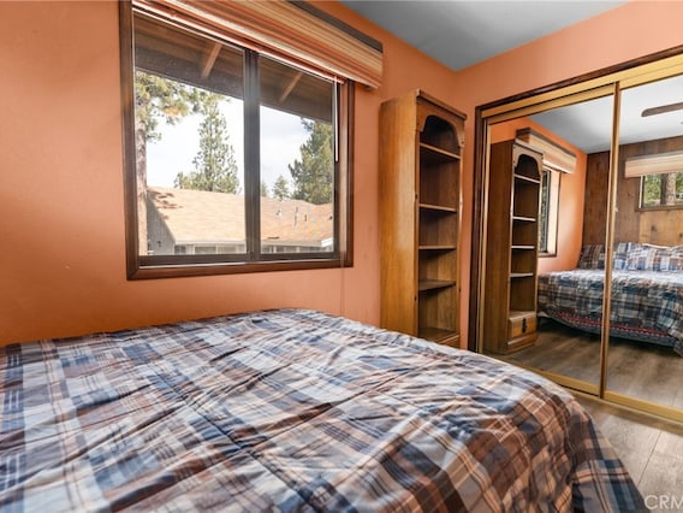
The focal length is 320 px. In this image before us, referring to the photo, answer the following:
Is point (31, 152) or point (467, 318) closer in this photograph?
point (31, 152)

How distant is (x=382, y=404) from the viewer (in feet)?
2.27

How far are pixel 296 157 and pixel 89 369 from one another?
1.51m

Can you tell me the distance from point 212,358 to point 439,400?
677mm

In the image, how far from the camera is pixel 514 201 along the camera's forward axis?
2687mm

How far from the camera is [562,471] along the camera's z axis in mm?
717

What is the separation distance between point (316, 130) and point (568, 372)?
245cm

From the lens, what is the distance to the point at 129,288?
140 cm

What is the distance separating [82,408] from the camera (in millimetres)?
682

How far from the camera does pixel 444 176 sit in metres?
2.54

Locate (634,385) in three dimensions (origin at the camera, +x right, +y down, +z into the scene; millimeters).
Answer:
(1861, 823, 2067)

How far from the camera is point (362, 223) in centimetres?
224

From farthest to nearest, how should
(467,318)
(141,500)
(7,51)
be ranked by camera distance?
(467,318) > (7,51) > (141,500)

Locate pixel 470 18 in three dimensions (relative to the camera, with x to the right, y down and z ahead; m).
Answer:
(0.86, -1.59, 2.17)

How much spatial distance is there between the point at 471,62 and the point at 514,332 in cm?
227

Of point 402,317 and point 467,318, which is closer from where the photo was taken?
point 402,317

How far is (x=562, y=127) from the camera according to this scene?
7.72 ft

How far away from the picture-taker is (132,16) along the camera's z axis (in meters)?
1.40

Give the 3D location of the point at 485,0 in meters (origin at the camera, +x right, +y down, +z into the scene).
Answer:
(0.89, -1.58, 2.01)

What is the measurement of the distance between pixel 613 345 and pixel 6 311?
10.5ft

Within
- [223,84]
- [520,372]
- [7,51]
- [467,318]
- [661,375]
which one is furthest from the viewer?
[467,318]

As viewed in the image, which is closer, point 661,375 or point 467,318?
point 661,375

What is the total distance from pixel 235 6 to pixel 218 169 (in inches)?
29.3
